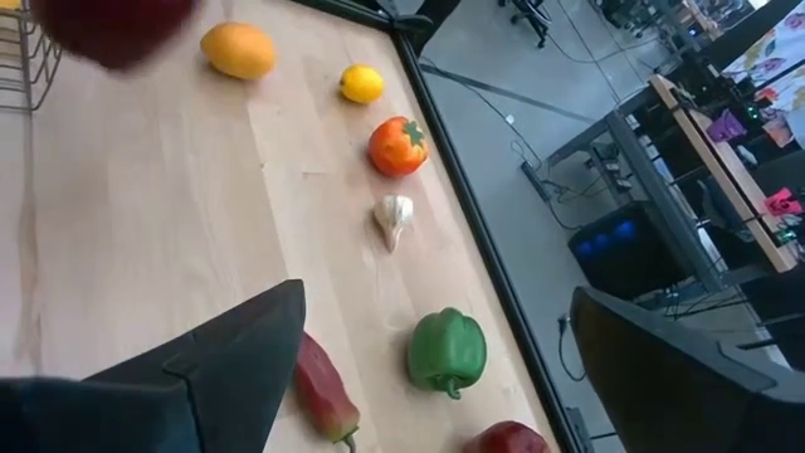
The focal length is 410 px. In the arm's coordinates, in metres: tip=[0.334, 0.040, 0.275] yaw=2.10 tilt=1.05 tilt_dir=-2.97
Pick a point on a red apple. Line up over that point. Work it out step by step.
Red apple: at (113, 32)
Where the gripper would land: (228, 429)
Gap right in the picture ≈ -0.128 m
Gap up in the picture ≈ 0.148 m
Picture right, in the arm's axes = (cos(yaw), sin(yaw)) = (cos(2.10), sin(2.10)) = (-0.505, 0.863)
Picture up, in the arm's axes = (-sin(yaw), cos(yaw)) = (-0.863, -0.505)
Move = gap right × picture right + gap up × picture up = -0.128 × (-0.505, 0.863) + 0.148 × (-0.863, -0.505) = (-0.063, -0.185) m
Goal = tip + move = (0.334, 0.040) + (-0.063, -0.185) = (0.271, -0.145) m
Distance to move = √((-0.063)² + (-0.185)²) = 0.195 m
Lined up to begin with (within 0.02 m)? 0.195 ≥ 0.02, so no
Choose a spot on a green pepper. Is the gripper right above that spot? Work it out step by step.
Green pepper: at (448, 344)
Where the gripper would land: (228, 429)
Gap right in the picture ≈ 0.180 m
Gap up in the picture ≈ 0.085 m
Picture right, in the arm's axes = (cos(yaw), sin(yaw)) = (cos(2.10), sin(2.10)) = (-0.505, 0.863)
Picture up, in the arm's axes = (-sin(yaw), cos(yaw)) = (-0.863, -0.505)
Move = gap right × picture right + gap up × picture up = 0.180 × (-0.505, 0.863) + 0.085 × (-0.863, -0.505) = (-0.164, 0.112) m
Goal = tip + move = (0.334, 0.040) + (-0.164, 0.112) = (0.170, 0.152) m
Distance to move = √((-0.164)² + 0.112²) = 0.199 m
Lined up (within 0.02 m)? 0.199 ≥ 0.02, so no
